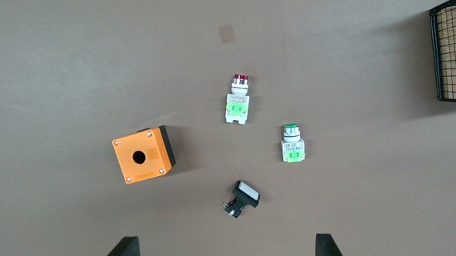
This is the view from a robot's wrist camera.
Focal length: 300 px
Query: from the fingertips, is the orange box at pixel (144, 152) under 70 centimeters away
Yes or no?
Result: yes
